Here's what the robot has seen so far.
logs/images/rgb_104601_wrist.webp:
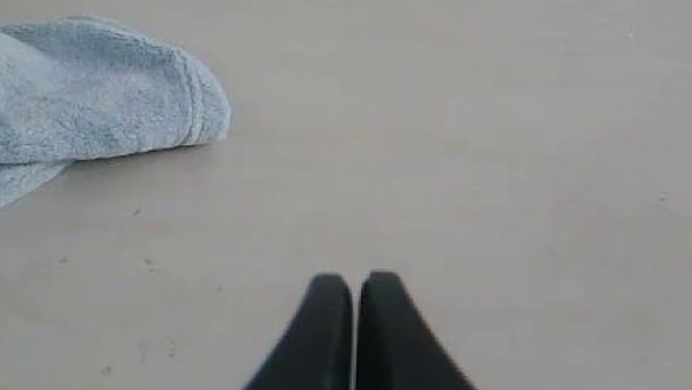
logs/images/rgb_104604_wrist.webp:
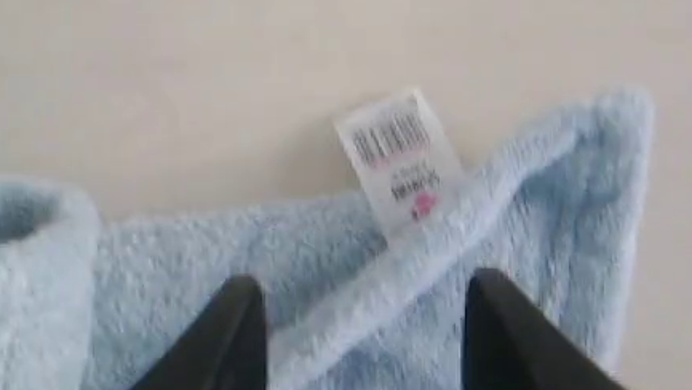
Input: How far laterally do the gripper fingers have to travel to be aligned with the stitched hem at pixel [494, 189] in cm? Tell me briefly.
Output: From here, 3.9 cm to the right.
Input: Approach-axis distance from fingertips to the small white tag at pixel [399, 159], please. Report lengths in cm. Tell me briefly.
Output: 11.2 cm from the fingertips.
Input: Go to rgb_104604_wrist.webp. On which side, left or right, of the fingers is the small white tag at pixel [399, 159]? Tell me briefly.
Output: It's right for the small white tag at pixel [399, 159].
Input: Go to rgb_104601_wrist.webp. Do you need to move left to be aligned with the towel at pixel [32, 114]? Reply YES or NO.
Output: YES
